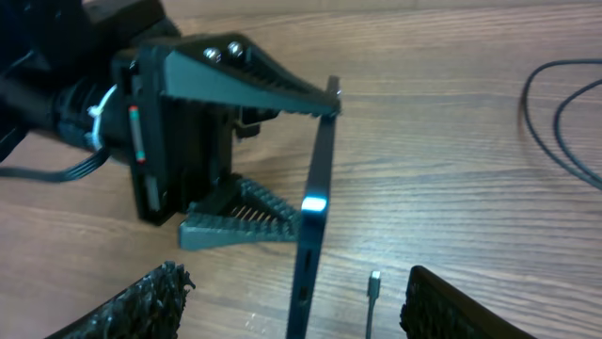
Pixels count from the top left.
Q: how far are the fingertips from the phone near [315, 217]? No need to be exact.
0.02 m
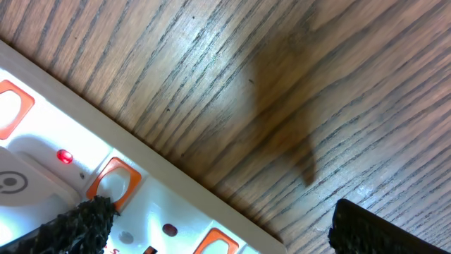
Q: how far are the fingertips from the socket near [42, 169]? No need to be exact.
0.07 m
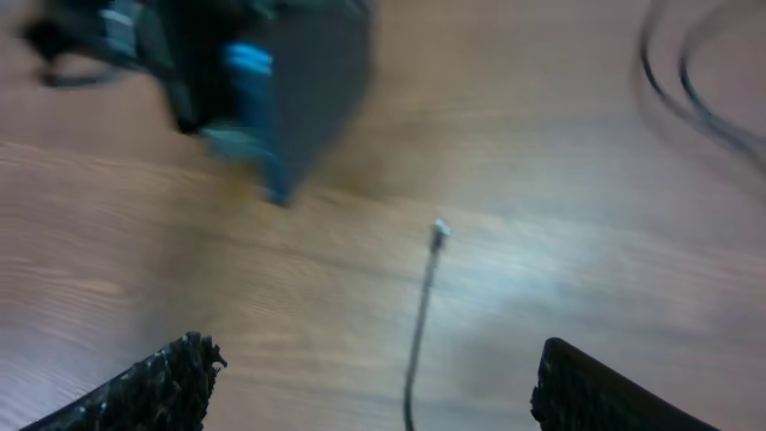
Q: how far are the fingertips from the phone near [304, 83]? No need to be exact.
0.12 m
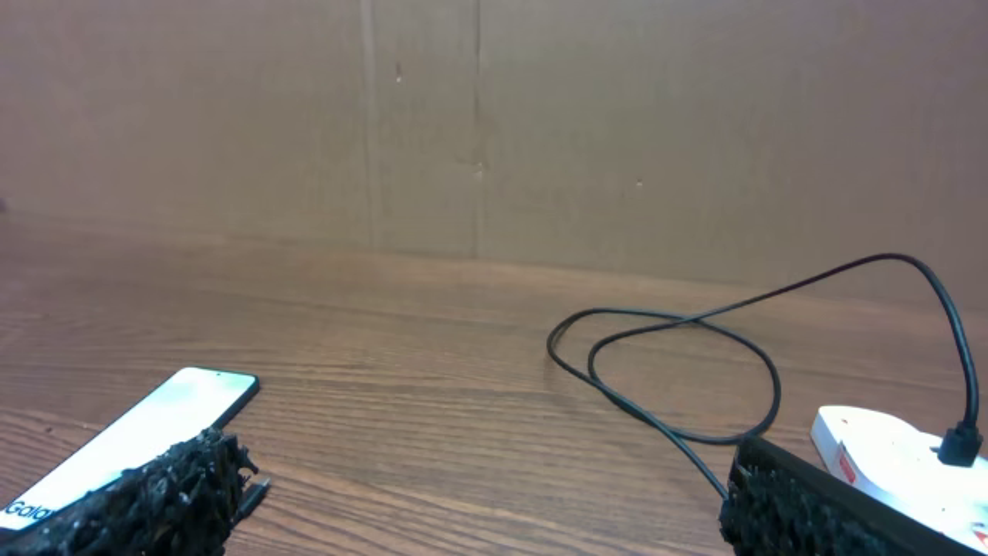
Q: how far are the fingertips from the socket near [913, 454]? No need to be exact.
0.33 m
